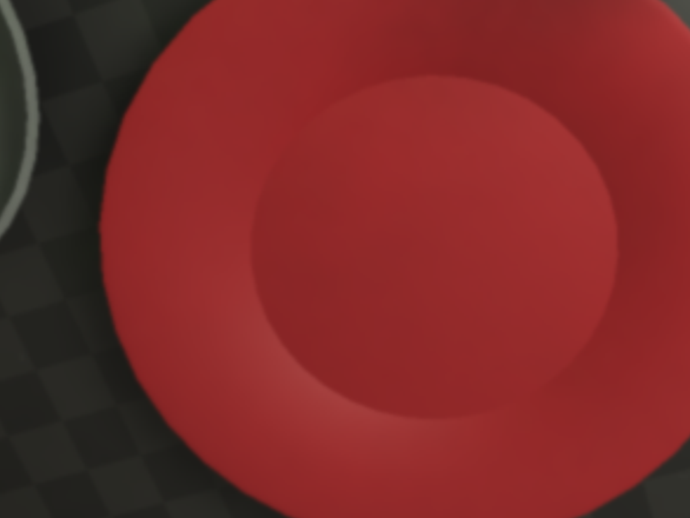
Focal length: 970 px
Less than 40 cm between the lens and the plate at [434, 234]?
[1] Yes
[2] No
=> [1]
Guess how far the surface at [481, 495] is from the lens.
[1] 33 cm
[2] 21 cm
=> [1]
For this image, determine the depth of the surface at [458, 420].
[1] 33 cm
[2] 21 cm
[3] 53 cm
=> [1]
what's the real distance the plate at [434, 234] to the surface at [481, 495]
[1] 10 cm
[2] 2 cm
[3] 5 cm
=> [1]
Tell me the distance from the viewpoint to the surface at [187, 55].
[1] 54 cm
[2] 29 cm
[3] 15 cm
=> [2]
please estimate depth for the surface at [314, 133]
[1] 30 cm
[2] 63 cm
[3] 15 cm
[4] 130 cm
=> [1]
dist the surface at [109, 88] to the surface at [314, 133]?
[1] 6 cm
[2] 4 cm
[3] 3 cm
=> [1]
